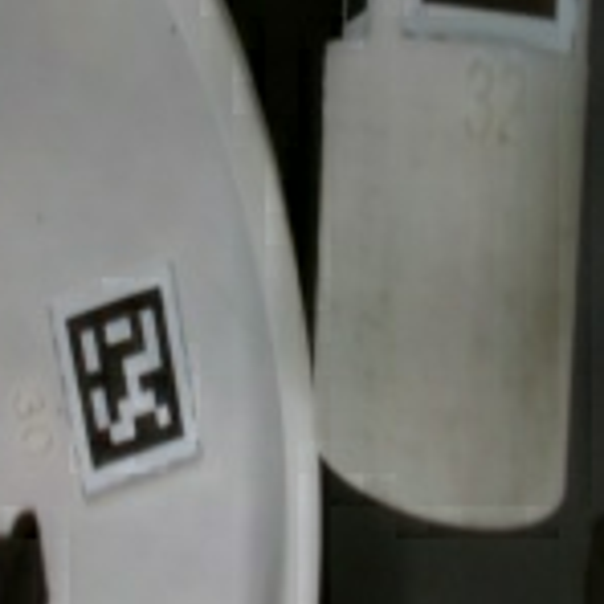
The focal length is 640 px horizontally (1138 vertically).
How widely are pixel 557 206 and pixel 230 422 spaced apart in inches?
2.75

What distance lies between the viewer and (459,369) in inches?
3.73

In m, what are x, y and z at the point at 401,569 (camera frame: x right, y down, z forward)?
(0.023, 0.035, 0.153)

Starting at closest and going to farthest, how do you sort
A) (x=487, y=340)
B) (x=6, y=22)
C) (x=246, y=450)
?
(x=487, y=340), (x=6, y=22), (x=246, y=450)

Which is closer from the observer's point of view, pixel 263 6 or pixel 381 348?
pixel 381 348

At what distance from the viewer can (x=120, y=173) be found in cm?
12.5

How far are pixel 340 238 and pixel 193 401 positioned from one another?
47 mm

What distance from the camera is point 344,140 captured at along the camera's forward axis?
0.329 ft

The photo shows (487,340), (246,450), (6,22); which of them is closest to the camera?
(487,340)

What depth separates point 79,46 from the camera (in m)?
0.119

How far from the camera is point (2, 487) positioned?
0.135m

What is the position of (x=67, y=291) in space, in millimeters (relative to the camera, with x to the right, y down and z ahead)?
(-47, -1, 129)

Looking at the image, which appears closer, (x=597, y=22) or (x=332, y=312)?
(x=332, y=312)

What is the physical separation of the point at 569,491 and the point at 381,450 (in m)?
0.074

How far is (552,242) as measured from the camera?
97 millimetres

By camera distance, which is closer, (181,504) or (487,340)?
(487,340)

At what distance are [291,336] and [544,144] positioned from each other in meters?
0.048

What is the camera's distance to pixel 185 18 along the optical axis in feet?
0.356

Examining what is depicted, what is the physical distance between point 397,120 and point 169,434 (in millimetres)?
67

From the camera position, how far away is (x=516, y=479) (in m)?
0.097

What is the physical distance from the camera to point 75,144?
12.3 cm

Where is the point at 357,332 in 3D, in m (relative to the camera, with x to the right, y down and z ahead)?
(0.008, 0.003, 0.100)
